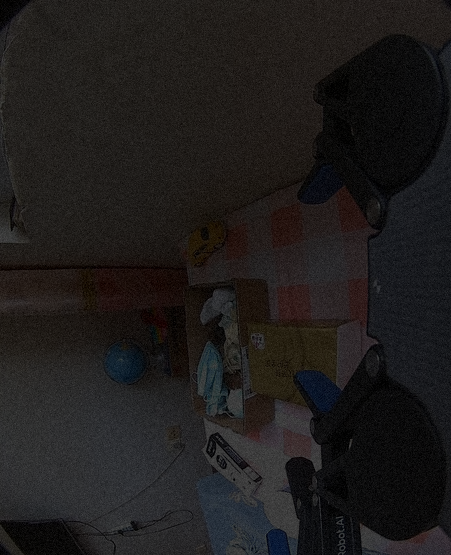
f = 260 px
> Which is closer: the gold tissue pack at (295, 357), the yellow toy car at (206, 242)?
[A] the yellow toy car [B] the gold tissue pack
B
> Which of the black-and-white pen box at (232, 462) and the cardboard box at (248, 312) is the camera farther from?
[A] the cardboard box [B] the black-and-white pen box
B
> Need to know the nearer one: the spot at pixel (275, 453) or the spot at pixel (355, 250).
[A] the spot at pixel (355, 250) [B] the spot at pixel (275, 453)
A
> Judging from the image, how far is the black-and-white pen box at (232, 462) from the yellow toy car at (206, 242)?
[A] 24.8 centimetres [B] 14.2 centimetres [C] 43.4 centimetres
C
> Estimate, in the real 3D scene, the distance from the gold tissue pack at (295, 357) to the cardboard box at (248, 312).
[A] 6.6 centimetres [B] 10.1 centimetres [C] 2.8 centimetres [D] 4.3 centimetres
B
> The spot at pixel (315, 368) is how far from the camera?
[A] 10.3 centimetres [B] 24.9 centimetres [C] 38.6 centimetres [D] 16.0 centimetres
B
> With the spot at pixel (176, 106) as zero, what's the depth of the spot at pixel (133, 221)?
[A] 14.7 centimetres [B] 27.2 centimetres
B
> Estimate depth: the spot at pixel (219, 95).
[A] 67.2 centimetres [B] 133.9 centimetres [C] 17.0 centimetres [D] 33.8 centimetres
C
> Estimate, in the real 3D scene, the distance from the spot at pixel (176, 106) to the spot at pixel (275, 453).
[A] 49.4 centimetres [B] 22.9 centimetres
A
